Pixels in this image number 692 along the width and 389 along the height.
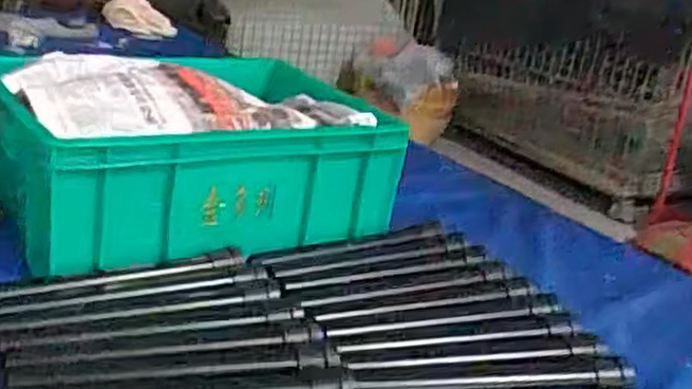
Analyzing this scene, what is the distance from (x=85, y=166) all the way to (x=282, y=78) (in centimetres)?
41.3

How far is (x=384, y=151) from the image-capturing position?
847mm

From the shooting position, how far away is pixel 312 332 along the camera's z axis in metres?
0.659

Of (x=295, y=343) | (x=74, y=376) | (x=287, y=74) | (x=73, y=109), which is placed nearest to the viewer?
(x=74, y=376)

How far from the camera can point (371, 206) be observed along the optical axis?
2.849ft

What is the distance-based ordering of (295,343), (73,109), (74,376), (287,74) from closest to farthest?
(74,376) < (295,343) < (73,109) < (287,74)

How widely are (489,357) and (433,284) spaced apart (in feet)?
0.384

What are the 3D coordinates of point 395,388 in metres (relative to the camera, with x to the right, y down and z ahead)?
(0.039, 0.153, 0.625)

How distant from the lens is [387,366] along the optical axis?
645 mm

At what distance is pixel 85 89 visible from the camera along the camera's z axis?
0.749 metres

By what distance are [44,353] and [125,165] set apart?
0.180 meters

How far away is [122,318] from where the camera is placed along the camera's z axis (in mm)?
633

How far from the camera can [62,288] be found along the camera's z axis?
2.150ft

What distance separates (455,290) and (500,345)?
9.3 cm

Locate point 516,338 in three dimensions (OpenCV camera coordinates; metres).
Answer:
(0.150, 0.127, 0.708)

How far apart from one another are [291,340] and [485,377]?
16.3 cm

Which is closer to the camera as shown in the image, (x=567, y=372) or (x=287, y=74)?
(x=567, y=372)

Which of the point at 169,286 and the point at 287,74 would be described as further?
the point at 287,74

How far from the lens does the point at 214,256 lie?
75.5 centimetres

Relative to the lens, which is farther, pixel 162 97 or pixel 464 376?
pixel 162 97

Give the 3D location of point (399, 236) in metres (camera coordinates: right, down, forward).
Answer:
(0.058, 0.045, 0.857)

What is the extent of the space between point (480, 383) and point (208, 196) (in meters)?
0.300

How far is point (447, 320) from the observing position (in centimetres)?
72.1
